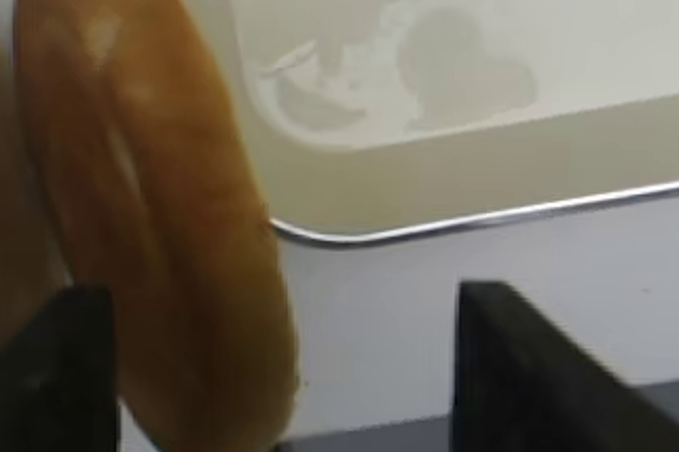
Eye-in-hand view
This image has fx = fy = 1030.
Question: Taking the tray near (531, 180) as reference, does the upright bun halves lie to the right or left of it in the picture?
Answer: left

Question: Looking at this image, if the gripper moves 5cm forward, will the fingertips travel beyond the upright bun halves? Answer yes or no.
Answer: yes

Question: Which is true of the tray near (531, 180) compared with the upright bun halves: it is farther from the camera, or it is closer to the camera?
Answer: farther

